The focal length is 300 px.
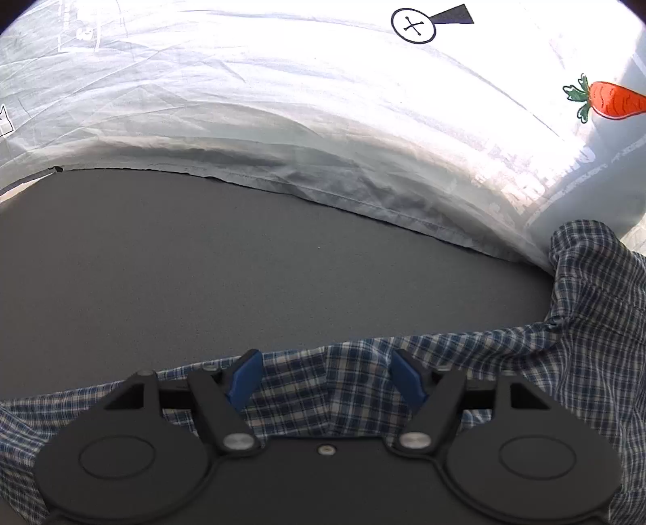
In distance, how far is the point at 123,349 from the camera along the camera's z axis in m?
0.170

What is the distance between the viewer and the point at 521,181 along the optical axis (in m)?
0.208

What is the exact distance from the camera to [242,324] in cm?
18.8

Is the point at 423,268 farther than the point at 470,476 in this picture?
Yes

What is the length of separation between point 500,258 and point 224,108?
11.00 inches

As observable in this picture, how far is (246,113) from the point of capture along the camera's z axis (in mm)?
231

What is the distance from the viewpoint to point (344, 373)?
151mm

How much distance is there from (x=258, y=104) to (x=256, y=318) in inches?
7.06

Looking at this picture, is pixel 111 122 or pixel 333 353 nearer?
pixel 333 353

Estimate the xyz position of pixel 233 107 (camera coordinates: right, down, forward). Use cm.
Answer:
(-8.6, -15.4, 22.8)

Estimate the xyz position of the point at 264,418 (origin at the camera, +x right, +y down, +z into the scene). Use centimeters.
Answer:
(-3.5, 7.3, 14.5)

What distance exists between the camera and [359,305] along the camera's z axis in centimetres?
20.2

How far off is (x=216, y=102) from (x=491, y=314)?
0.294m

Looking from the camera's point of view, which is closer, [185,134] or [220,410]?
[220,410]

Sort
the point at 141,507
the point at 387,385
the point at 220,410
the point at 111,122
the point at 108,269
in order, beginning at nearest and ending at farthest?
the point at 141,507
the point at 220,410
the point at 387,385
the point at 108,269
the point at 111,122

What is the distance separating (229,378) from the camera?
0.303ft

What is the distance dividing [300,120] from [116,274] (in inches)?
7.76

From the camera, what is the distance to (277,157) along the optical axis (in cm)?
25.3

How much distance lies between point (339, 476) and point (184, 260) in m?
0.203

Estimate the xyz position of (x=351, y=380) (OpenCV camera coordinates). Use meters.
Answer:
(0.011, 0.052, 0.151)

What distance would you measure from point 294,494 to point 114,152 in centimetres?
36.5

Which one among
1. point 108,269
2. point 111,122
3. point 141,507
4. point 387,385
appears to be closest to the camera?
point 141,507

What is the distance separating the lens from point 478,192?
0.229 metres
